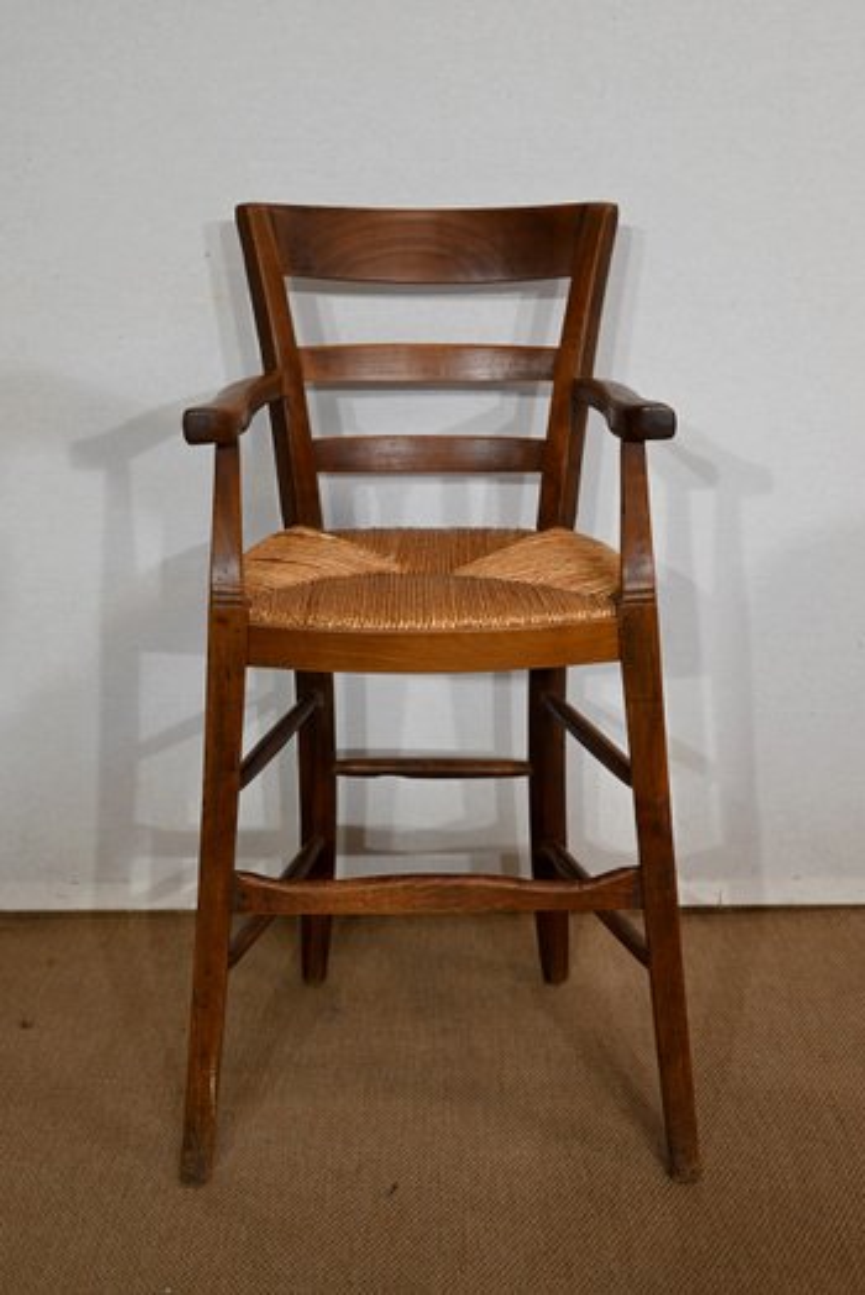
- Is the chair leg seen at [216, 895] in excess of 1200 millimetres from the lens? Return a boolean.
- true
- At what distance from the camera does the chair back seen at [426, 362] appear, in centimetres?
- 209.4 centimetres
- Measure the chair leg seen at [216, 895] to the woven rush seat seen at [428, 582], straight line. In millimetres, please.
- 352 millimetres
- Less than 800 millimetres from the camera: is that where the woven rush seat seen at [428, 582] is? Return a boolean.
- false
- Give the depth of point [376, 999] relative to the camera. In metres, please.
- 2.154 metres
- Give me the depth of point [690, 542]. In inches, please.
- 89.8 inches
